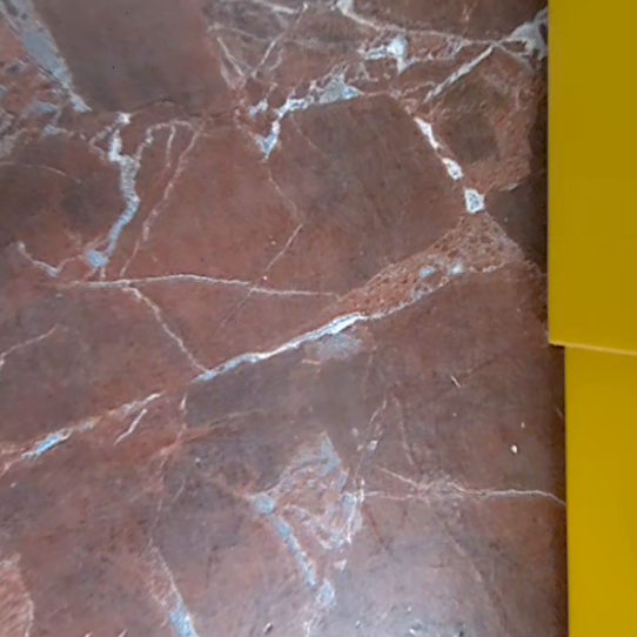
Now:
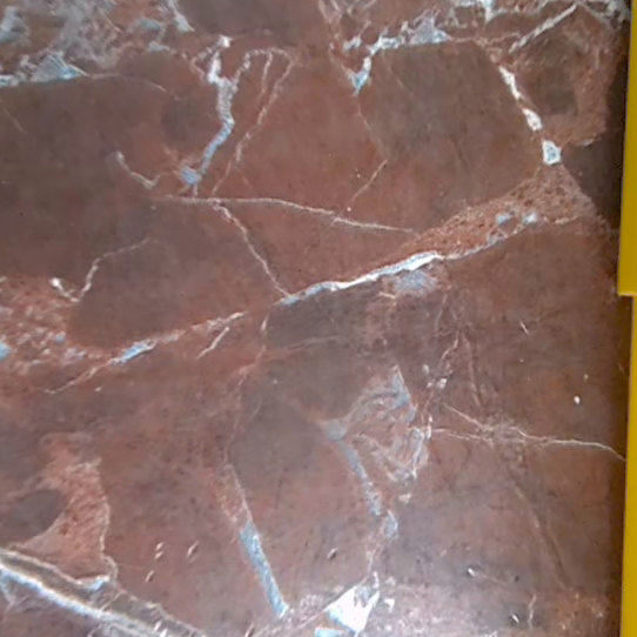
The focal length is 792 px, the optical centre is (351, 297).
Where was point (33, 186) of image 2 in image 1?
out of view
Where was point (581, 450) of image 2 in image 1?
[521, 499]
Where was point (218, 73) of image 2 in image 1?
[119, 151]
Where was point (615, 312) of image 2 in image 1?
[548, 357]
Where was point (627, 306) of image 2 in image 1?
[559, 352]
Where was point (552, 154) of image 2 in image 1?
[476, 202]
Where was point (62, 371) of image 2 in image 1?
out of view
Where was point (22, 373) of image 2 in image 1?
out of view
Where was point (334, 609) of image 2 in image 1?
out of view
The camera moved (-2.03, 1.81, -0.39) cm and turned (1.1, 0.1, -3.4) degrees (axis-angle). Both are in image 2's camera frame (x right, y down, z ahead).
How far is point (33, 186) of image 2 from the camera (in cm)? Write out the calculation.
Same point in image 1: out of view, so can't triangulate
Depth ≈ 17.3 cm
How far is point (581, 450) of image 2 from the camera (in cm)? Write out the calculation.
Same point in image 1: (521, 499)
Lens distortion: small, but non-square pixels can throw off triangulation
Depth ≈ 21.3 cm
